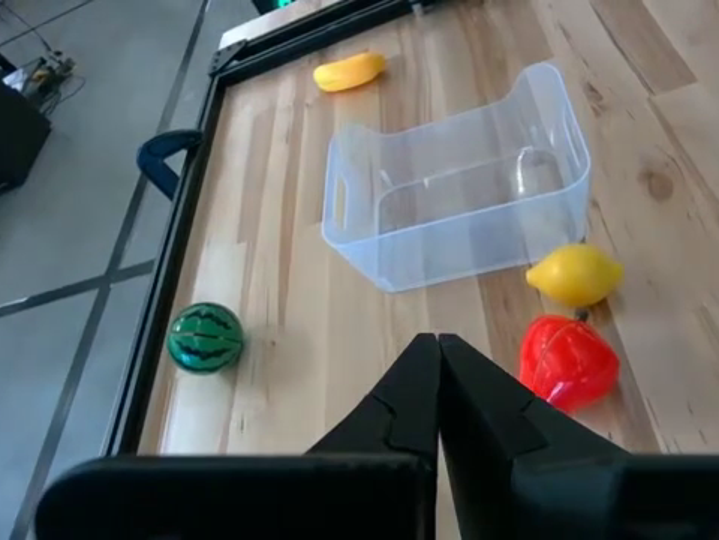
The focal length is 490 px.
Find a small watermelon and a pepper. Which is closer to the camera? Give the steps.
Small watermelon: pixel (205, 338), depth ≈ 40.1 cm
Pepper: pixel (568, 359), depth ≈ 29.2 cm
Compare the depths: 29.2 < 40.1
Answer: pepper
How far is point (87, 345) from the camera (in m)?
1.98
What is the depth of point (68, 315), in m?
2.13
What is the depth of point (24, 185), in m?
3.02
